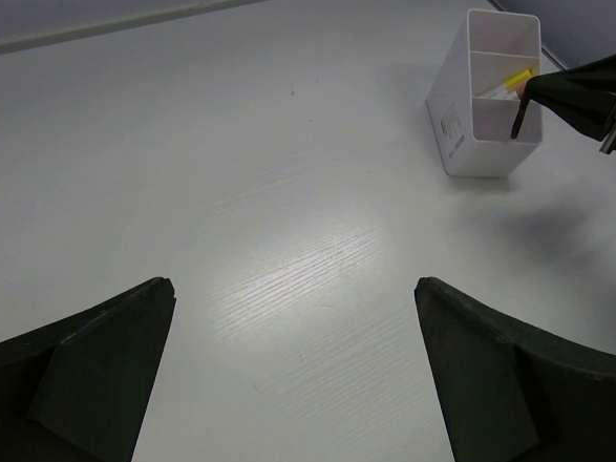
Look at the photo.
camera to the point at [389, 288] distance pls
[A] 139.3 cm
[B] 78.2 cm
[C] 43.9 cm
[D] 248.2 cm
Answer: C
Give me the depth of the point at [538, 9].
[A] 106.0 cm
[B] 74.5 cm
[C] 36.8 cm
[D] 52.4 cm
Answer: B
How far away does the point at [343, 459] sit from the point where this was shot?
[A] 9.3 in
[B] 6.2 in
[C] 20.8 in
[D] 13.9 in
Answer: D
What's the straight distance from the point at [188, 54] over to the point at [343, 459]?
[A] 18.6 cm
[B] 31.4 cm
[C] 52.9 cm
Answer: C
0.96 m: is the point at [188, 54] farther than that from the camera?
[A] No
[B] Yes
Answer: A
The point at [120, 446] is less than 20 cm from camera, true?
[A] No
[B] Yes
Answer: B
